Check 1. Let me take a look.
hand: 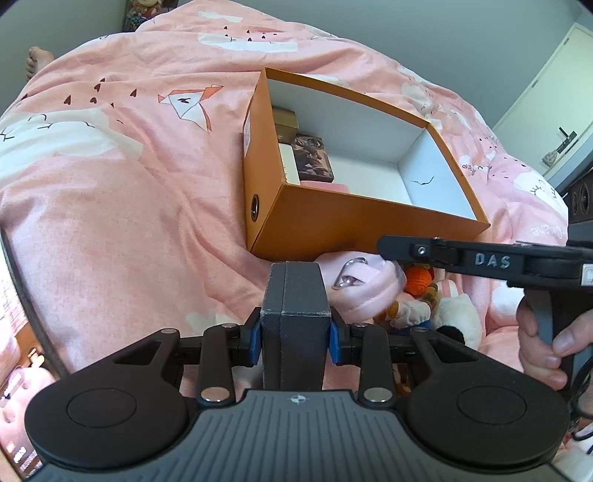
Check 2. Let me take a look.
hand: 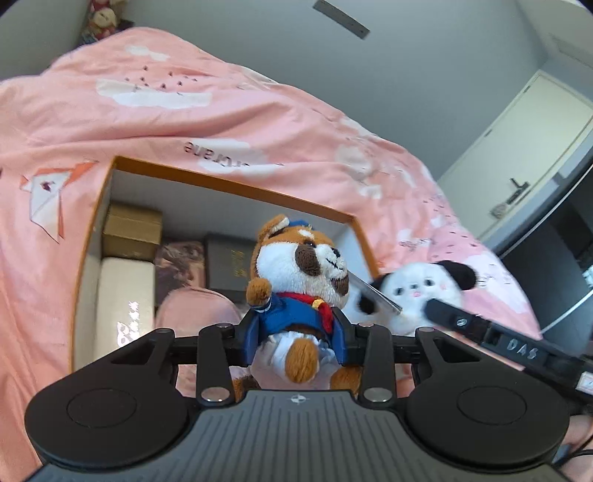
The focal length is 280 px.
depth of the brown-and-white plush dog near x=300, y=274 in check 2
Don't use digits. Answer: fourteen centimetres
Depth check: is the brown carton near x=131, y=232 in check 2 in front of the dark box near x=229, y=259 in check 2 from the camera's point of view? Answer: yes
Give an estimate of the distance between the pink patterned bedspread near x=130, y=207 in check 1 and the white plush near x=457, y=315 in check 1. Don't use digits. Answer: thirty-three centimetres
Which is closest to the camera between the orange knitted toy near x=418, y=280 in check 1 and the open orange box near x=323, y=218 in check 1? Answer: the open orange box
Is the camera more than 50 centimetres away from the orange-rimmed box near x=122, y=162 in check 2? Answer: no
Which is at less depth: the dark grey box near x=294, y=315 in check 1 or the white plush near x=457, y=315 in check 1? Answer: the dark grey box
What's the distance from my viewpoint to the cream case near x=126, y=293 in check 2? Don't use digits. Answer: twenty-two centimetres
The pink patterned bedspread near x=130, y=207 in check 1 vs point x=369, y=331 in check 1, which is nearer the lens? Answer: point x=369, y=331 in check 1
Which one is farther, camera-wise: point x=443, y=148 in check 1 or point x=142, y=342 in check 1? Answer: point x=443, y=148 in check 1
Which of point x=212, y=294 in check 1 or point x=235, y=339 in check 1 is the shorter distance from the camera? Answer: point x=235, y=339 in check 1
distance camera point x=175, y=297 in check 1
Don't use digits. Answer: fifteen centimetres
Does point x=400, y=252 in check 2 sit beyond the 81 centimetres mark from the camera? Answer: no
